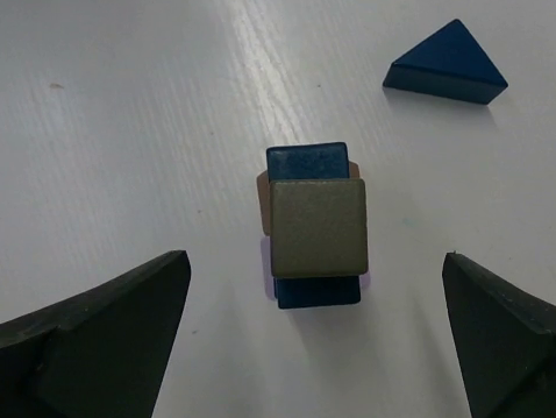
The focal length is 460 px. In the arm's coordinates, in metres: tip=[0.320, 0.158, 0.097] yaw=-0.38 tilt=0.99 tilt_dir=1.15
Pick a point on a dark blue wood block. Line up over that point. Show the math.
Dark blue wood block: at (296, 292)
Where the gripper would land: (313, 263)
Error right in the image ~ -0.005 m
Error up in the image ~ -0.011 m
Image right, in the arm's axes = (cos(yaw), sin(yaw)) = (cos(-0.38), sin(-0.38)) = (0.929, -0.371)
Image up, in the arm's axes = (-sin(yaw), cos(yaw)) = (0.371, 0.929)
Move = error right * image right + error up * image up = -0.005 * (0.929, -0.371) + (-0.011) * (0.371, 0.929) = (-0.009, -0.008) m
Target = tip + move = (0.320, 0.158) + (-0.009, -0.008) = (0.311, 0.150) m
Length of the move = sqrt((-0.009)**2 + (-0.008)**2) = 0.012 m
Already lined up (within 0.02 m)? 0.012 < 0.02, so yes
